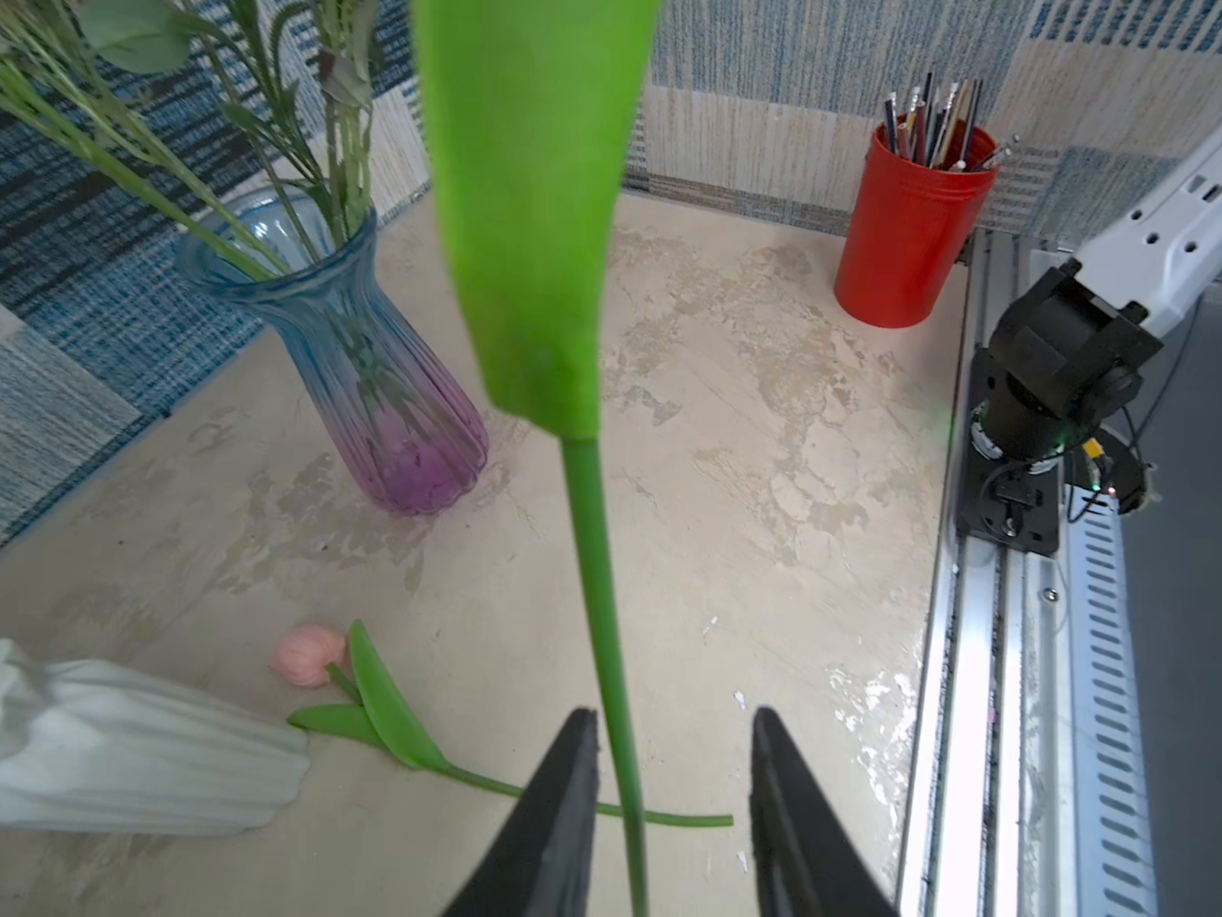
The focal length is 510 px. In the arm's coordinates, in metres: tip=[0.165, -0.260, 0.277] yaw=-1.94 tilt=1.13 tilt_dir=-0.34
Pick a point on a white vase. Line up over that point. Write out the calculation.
White vase: pixel (98, 746)
Spot straight below the gripper: (705, 830)
Error right in the picture ≈ -0.247 m
Error up in the picture ≈ 0.019 m
Picture right, in the arm's axes = (cos(yaw), sin(yaw)) = (cos(-1.94), sin(-1.94)) = (-0.361, -0.933)
Picture up, in the arm's axes = (-sin(yaw), cos(yaw)) = (0.933, -0.361)
Move = error right × picture right + error up × picture up = -0.247 × (-0.361, -0.933) + 0.019 × (0.933, -0.361) = (0.107, 0.224) m
Target = tip + move = (0.165, -0.260) + (0.107, 0.224) = (0.272, -0.036) m
Distance to move = √(0.107² + 0.224²) = 0.248 m
Lined up already (within 0.02 m)? 0.248 ≥ 0.02, so no
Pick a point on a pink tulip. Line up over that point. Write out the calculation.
Pink tulip: pixel (312, 644)
Spot straight below the gripper: (705, 830)
Error right in the picture ≈ -0.257 m
Error up in the picture ≈ 0.094 m
Picture right, in the arm's axes = (cos(yaw), sin(yaw)) = (cos(-1.94), sin(-1.94)) = (-0.361, -0.933)
Picture up, in the arm's axes = (-sin(yaw), cos(yaw)) = (0.933, -0.361)
Move = error right × picture right + error up × picture up = -0.257 × (-0.361, -0.933) + 0.094 × (0.933, -0.361) = (0.180, 0.206) m
Target = tip + move = (0.165, -0.260) + (0.180, 0.206) = (0.345, -0.054) m
Distance to move = √(0.180² + 0.206²) = 0.274 m
Lined up already (within 0.02 m)? 0.274 ≥ 0.02, so no
